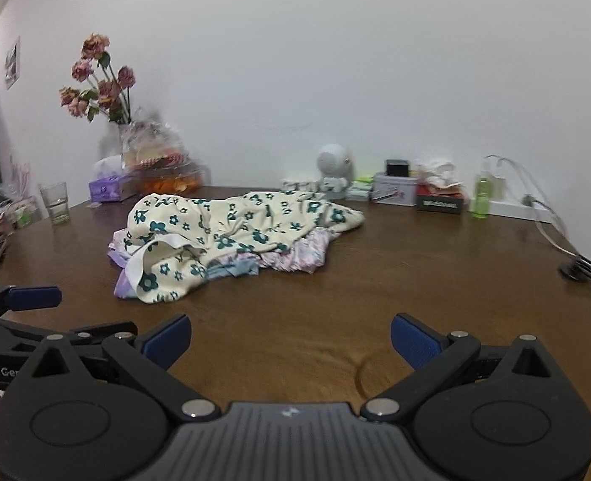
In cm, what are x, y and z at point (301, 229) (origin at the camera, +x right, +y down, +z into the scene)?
(0.9, -1.8, 50.1)

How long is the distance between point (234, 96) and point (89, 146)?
0.86m

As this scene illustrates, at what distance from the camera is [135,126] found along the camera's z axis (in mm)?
897

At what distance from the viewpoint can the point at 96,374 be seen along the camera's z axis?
0.234 ft

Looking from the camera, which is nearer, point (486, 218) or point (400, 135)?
point (486, 218)

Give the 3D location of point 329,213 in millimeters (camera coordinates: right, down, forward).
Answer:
(58, -46, 538)

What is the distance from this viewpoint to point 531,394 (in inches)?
1.92

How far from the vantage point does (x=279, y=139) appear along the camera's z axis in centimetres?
83.2

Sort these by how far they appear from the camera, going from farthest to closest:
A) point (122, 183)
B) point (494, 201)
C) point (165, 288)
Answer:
point (122, 183)
point (494, 201)
point (165, 288)

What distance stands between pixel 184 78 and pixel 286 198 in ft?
1.99

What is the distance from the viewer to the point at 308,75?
2.405ft

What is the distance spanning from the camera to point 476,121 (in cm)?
61.2

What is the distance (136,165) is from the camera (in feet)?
2.71

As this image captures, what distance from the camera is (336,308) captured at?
13.34 inches

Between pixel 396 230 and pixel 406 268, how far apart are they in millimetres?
145

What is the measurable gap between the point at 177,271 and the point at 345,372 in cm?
24.4

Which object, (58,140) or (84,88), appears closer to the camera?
(84,88)

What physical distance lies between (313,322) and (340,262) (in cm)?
14.6

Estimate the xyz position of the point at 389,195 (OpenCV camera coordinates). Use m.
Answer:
(0.218, -0.104, 0.705)

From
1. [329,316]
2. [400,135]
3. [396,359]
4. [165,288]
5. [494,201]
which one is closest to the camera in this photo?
[396,359]

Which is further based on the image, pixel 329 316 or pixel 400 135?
pixel 400 135

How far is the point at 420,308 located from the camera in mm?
329

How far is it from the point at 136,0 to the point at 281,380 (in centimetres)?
127.2
